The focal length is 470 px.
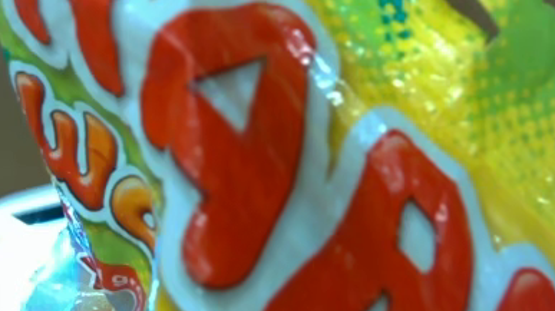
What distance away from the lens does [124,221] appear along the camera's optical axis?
0.067 meters

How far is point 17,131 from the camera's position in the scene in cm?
21.3

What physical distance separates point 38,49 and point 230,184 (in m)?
0.031

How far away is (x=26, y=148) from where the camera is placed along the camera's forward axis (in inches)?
8.80

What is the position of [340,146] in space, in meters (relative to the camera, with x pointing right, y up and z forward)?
(0.007, 0.001, 0.054)

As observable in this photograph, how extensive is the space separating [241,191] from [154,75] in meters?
0.016

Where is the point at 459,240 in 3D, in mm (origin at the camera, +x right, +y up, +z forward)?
(21, -10, 57)

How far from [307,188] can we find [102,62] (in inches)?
1.08

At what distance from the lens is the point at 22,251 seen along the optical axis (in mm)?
164

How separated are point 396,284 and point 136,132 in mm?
35

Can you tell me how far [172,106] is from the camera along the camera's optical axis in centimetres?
4.9

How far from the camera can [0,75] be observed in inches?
7.19

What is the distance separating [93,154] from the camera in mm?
61

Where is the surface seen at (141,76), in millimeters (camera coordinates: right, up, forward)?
(-15, 9, 51)

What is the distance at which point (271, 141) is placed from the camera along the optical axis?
51mm

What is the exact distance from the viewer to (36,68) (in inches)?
2.26
